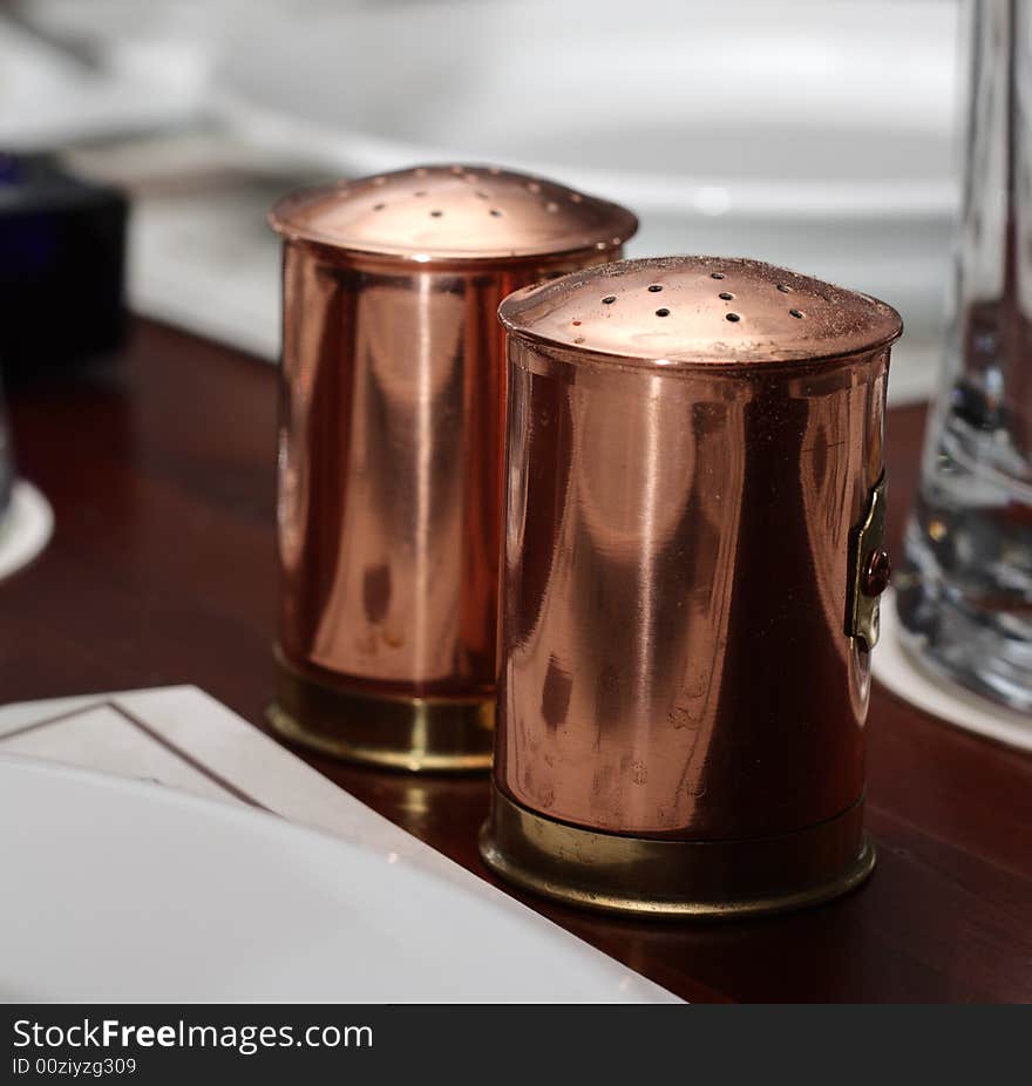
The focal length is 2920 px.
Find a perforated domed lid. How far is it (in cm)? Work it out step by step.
Position in the image: (699, 313)
Opposite edges: (502, 306), (900, 320)
Size in pixels = sqrt((900 - 502)^2 + (320 - 306)^2) = 398 px
True size: about 4.7 cm
Distance = focal length * true size / size in pixels = 2920 * 4.7 / 398 = 34.5 cm
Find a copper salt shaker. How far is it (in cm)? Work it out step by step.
Position in the image: (687, 585)
Opposite edges: (673, 914), (706, 257)
Size in pixels = sqrt((706 - 673)^2 + (914 - 257)^2) = 658 px
True size: about 7.9 cm
Distance = focal length * true size / size in pixels = 2920 * 7.9 / 658 = 35.1 cm
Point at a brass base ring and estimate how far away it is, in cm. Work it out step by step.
Position in the image: (677, 864)
Opposite edges: (483, 857), (870, 871)
Size in pixels = sqrt((870 - 483)^2 + (871 - 857)^2) = 387 px
True size: about 4.8 cm
Distance = focal length * true size / size in pixels = 2920 * 4.8 / 387 = 36.2 cm
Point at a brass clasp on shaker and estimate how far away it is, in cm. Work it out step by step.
Position in the image: (867, 570)
Opposite edges: (862, 645), (883, 472)
Size in pixels = sqrt((883 - 862)^2 + (645 - 472)^2) = 174 px
True size: about 2.2 cm
Distance = focal length * true size / size in pixels = 2920 * 2.2 / 174 = 36.9 cm
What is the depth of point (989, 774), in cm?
41.4
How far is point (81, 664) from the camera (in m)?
0.444
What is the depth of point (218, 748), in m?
0.409
